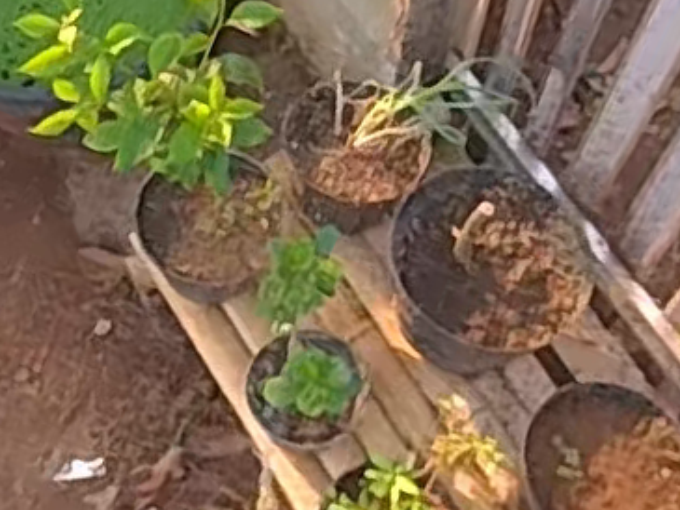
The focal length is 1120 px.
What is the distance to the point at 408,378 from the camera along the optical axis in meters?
1.342

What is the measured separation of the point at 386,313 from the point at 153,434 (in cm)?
38.9

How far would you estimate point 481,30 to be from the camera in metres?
1.460

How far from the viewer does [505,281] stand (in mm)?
1271

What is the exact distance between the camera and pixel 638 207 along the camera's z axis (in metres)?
1.325

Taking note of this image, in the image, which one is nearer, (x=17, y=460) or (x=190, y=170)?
(x=190, y=170)

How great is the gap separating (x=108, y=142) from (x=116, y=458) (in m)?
0.543

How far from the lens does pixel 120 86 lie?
1187 mm

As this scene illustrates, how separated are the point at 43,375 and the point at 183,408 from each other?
211mm

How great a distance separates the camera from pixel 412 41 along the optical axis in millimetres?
1444

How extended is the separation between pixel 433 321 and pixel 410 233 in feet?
0.353

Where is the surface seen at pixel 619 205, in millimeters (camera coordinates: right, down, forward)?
(331, -60, 1362)

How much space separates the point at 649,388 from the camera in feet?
4.706

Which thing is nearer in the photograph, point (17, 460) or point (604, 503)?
point (604, 503)

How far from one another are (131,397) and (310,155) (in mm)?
467

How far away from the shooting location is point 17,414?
1.567 meters

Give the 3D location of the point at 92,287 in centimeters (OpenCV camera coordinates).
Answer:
(-36.8, 4.9, 165.7)

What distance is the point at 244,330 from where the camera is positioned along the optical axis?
1.375 metres

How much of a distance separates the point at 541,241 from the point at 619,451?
9.61 inches

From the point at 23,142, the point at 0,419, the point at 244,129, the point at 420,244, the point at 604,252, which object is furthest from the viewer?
the point at 23,142

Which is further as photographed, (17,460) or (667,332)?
(17,460)

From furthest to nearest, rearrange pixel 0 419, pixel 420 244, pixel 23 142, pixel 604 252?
pixel 23 142 > pixel 0 419 > pixel 604 252 > pixel 420 244

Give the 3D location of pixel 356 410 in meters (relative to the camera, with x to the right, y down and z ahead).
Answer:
(0.017, 0.168, 1.239)
